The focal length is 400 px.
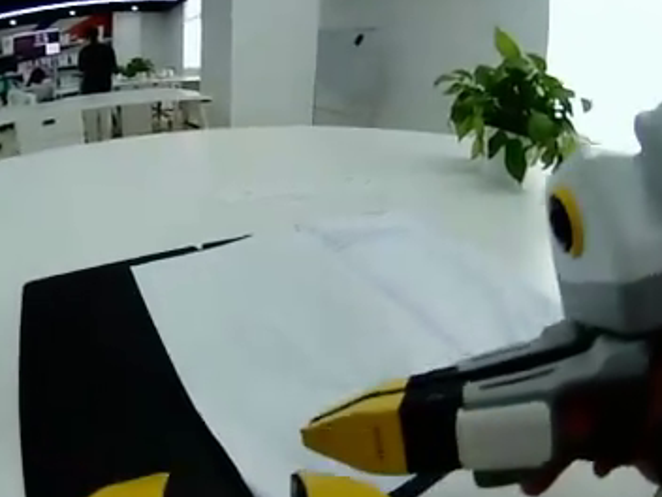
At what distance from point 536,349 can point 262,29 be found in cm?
297.6

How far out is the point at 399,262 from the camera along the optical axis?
40.3 centimetres

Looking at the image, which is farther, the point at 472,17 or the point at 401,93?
the point at 401,93

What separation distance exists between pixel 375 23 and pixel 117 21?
4800mm

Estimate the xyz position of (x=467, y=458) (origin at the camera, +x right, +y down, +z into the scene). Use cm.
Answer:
(4.7, 6.3, 10.9)

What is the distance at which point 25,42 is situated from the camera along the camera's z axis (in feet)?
10.486

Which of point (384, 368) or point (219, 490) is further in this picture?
point (384, 368)

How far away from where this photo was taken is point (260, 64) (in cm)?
267.5

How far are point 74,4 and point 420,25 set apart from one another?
18.073 feet

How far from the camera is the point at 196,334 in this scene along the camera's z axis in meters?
0.272

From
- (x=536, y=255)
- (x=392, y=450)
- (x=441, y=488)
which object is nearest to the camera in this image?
(x=392, y=450)

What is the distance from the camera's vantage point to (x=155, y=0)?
17.614 feet

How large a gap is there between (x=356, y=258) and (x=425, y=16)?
10.151ft

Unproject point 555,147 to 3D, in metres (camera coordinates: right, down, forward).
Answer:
(0.589, -0.265, 0.876)

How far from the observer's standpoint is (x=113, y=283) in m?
0.318

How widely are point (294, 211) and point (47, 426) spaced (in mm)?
400

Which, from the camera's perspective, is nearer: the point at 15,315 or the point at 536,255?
the point at 15,315

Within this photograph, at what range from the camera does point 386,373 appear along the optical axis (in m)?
0.259

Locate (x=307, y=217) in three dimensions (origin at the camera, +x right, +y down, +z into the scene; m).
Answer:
(-0.030, -0.040, 0.511)

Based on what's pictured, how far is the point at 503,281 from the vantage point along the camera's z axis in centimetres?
40.0

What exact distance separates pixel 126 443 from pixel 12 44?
5.219 m

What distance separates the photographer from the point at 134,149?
800 millimetres

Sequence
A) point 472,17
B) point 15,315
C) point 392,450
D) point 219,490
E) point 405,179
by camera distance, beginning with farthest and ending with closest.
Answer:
point 472,17 > point 405,179 > point 15,315 > point 219,490 > point 392,450
